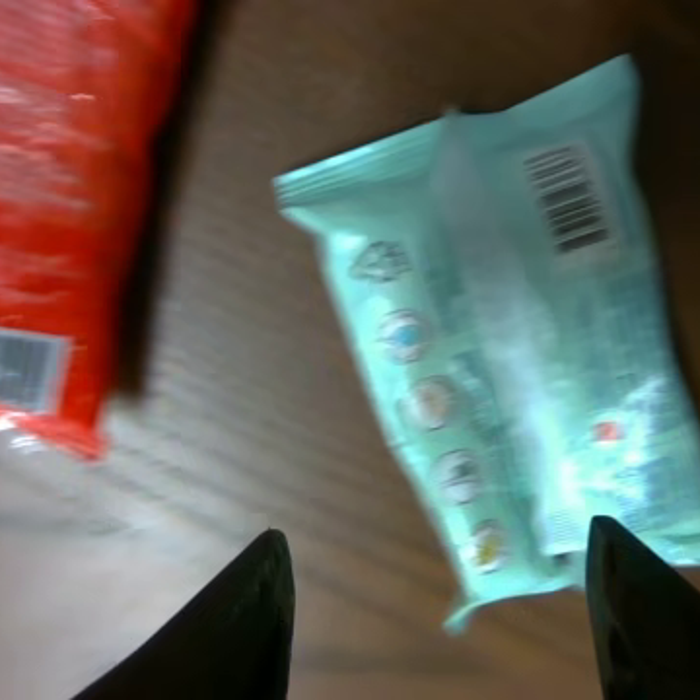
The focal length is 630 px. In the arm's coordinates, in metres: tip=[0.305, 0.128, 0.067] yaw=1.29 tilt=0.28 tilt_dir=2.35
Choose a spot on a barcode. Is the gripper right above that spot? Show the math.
Barcode: pixel (557, 168)
Going straight down, the gripper lands at: (391, 448)
Gap right in the picture ≈ 0.036 m
Gap up in the picture ≈ 0.066 m
Picture right, in the arm's axes = (cos(yaw), sin(yaw)) = (cos(1.29), sin(1.29)) = (0.277, 0.961)
Picture up, in the arm's axes = (-sin(yaw), cos(yaw)) = (-0.961, 0.277)
Move = gap right · picture right + gap up · picture up = 0.036 · (0.277, 0.961) + 0.066 · (-0.961, 0.277) = (-0.053, 0.053) m
Target = tip + move = (0.305, 0.128) + (-0.053, 0.053) = (0.252, 0.181) m
Distance to move = √((-0.053)² + 0.053²) = 0.075 m
Lined up (within 0.02 m)? 0.075 ≥ 0.02, so no
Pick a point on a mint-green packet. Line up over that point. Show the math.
Mint-green packet: pixel (475, 222)
Going straight down, the gripper lands at: (391, 448)
Gap right in the picture ≈ 0.019 m
Gap up in the picture ≈ 0.053 m
Picture right, in the arm's axes = (cos(yaw), sin(yaw)) = (cos(1.29), sin(1.29)) = (0.277, 0.961)
Picture up, in the arm's axes = (-sin(yaw), cos(yaw)) = (-0.961, 0.277)
Move = gap right · picture right + gap up · picture up = 0.019 · (0.277, 0.961) + 0.053 · (-0.961, 0.277) = (-0.046, 0.033) m
Target = tip + move = (0.305, 0.128) + (-0.046, 0.033) = (0.259, 0.161) m
Distance to move = √((-0.046)² + 0.033²) = 0.057 m
Lined up before the move (within 0.02 m)? 0.057 ≥ 0.02, so no
